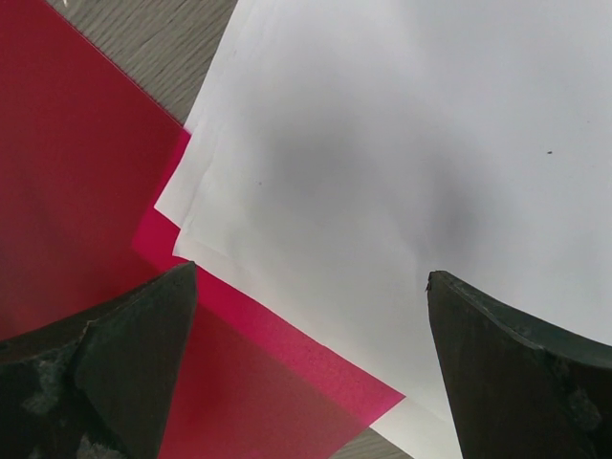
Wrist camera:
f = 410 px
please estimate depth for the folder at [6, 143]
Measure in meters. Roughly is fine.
Somewhere near 0.22 meters.

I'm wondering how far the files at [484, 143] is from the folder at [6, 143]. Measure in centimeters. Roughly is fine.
About 23 centimeters apart.

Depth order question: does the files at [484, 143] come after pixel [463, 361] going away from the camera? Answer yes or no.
yes

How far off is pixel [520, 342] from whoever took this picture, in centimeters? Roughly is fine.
About 8 centimeters from the camera.

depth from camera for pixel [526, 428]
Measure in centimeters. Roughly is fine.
Close to 8 centimeters.

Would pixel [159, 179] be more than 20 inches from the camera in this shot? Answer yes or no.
no

